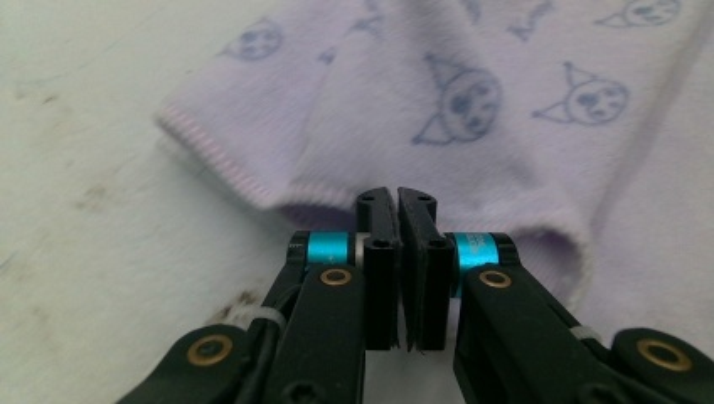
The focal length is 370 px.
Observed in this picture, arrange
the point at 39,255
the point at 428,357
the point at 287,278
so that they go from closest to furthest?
the point at 287,278 < the point at 428,357 < the point at 39,255

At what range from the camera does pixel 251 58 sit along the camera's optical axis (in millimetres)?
131

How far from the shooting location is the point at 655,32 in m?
0.158

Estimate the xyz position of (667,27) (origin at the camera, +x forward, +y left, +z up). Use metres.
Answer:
(0.159, -0.136, 0.077)

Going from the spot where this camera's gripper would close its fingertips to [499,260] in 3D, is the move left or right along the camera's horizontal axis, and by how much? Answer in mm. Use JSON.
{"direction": "right", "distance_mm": 22}

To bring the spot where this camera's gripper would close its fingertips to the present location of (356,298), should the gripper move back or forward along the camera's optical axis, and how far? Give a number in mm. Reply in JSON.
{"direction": "back", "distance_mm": 48}

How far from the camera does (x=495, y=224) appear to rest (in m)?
0.105

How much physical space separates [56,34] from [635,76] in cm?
25.4

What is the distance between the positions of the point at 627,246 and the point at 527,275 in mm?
69

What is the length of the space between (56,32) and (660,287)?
262 mm

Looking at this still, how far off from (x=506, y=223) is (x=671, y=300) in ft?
0.202

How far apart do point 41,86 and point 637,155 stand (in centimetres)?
24.0

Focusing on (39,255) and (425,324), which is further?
(39,255)

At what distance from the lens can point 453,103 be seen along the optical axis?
130 mm

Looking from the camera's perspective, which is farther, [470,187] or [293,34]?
[293,34]

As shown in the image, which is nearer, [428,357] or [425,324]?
[425,324]

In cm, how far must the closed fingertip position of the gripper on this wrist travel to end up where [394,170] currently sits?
1.9

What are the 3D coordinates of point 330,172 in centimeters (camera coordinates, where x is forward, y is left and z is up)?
(11.0, 0.8, 0.9)

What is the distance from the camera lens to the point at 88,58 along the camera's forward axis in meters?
0.160

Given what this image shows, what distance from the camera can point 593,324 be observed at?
0.106 meters

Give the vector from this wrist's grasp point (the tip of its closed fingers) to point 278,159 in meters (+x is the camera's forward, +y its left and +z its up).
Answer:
(0.001, 0.034, 0.021)

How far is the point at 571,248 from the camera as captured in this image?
96 mm

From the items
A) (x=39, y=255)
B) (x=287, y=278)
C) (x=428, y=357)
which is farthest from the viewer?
(x=39, y=255)

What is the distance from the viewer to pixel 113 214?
0.424 ft

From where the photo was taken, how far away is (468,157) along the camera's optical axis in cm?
12.1

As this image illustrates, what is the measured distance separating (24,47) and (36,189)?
7.8 centimetres

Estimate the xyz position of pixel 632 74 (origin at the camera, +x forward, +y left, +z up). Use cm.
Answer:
(14.9, -11.3, 5.2)
